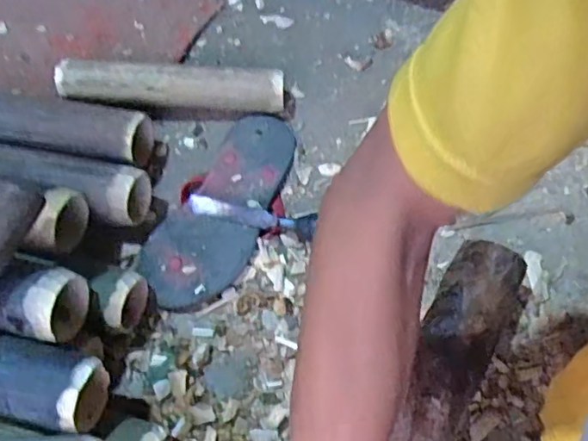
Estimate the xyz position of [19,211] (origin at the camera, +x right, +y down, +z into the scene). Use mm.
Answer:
(-208, -7, 430)

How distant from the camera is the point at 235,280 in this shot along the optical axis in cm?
57.4

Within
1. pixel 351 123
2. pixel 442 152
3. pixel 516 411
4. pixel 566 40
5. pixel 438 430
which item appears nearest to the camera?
pixel 566 40

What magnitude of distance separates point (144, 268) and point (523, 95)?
17.54 inches

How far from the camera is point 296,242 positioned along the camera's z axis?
1.901ft

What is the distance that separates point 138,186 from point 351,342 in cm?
35.6

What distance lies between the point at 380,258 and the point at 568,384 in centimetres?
25.3

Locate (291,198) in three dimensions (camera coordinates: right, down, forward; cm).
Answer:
(-0.3, -2.3, 60.8)

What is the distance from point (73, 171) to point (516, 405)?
0.470m

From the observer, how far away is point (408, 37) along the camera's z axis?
0.674 metres

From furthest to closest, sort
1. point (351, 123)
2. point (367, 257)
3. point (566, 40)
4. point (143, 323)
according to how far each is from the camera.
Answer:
point (351, 123), point (143, 323), point (367, 257), point (566, 40)

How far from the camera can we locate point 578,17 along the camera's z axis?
0.175m

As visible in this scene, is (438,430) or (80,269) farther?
(80,269)

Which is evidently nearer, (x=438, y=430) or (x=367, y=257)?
(x=367, y=257)

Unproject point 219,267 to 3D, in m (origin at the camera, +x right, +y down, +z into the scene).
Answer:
(-0.073, 0.046, 0.559)

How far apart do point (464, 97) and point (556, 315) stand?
398 millimetres

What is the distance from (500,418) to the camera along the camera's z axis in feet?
1.648

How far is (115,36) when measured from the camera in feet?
2.315

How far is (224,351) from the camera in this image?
548 mm

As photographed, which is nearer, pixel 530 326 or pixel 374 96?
pixel 530 326

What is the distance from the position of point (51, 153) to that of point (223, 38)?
0.854 ft

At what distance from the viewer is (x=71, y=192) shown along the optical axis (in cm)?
52.8

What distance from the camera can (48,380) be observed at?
1.416 ft
